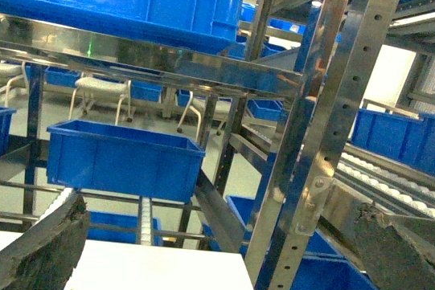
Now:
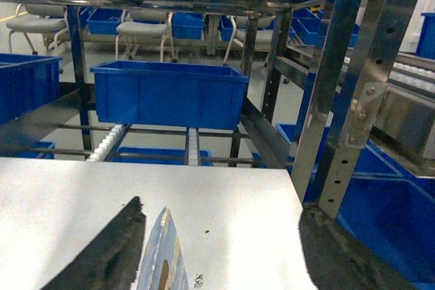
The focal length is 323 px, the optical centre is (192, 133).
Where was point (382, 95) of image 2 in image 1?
[328, 189]
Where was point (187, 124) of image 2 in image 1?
[141, 193]
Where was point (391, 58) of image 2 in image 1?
[336, 156]
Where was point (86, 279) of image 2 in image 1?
on the gripper
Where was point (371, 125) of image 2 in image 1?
[318, 215]
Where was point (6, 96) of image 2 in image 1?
out of view
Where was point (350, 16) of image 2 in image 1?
[304, 119]
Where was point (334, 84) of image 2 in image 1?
[289, 174]
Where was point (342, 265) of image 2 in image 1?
on the gripper
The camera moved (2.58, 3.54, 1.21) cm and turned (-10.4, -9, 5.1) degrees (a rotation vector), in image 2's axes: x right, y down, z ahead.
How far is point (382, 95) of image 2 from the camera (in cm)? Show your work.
Match in image 1: (328, 189)
Lens distortion: small
With the camera's turn undone = (328, 189) rotated by (10.4, 9, -5.1) degrees = (393, 116)
Shift in y = 116 - 95 = 21 px
Pixels from centre = 116 - 133 = -17 px
Depth = (focal length * move down - pixels from centre * move ahead) / shift = (323 * 3.54 - (-17) * 1.21) / 21 = (1143.42 - (-20.57)) / 21 = 1163.99 / 21 = 55.4 cm
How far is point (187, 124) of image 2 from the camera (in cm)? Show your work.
Match in image 1: (141, 193)
Lens distortion: small
With the camera's turn undone = (141, 193) rotated by (10.4, 9, -5.1) degrees = (195, 135)
Shift in y = 135 - 124 = 11 px
Pixels from centre = 135 - 133 = 2 px
Depth = (focal length * move down - pixels from centre * move ahead) / shift = (323 * 3.54 - 2 * 1.21) / 11 = (1143.42 - 2.42) / 11 = 1141 / 11 = 103.7 cm
